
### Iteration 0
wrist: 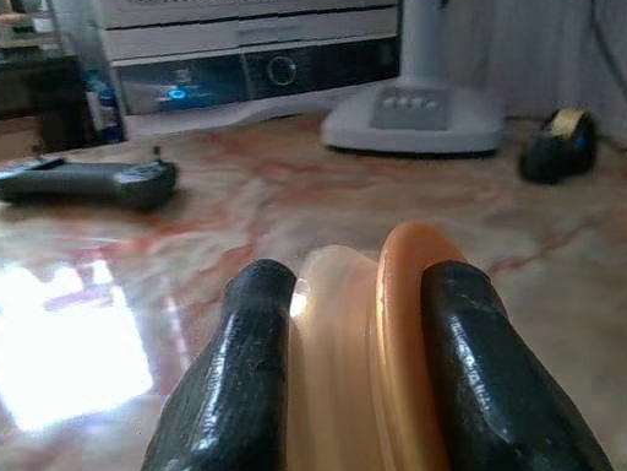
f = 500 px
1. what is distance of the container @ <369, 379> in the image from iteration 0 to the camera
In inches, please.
3 inches

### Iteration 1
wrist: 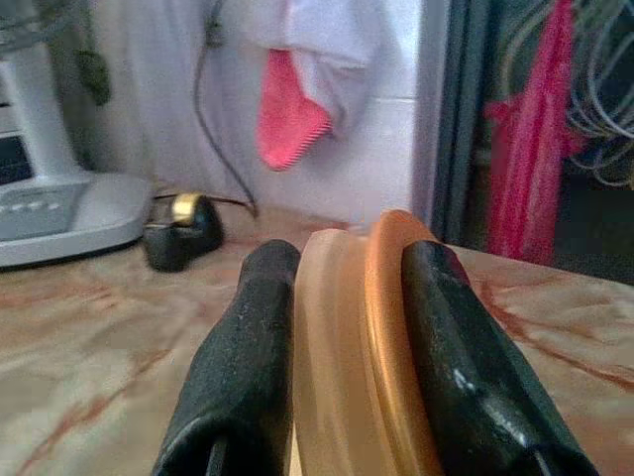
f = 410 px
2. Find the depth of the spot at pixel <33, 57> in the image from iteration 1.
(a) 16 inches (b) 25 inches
a
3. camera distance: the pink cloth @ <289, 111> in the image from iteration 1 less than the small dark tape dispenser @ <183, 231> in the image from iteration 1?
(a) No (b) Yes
a
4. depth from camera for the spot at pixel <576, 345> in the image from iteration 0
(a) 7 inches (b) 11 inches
b
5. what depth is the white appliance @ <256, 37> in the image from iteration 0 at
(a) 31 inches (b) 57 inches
a
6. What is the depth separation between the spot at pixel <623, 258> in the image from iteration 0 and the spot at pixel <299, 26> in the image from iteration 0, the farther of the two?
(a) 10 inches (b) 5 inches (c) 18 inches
c
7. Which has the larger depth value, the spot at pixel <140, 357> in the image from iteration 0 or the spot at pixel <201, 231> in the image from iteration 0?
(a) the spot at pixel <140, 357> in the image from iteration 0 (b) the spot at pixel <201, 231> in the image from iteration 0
b
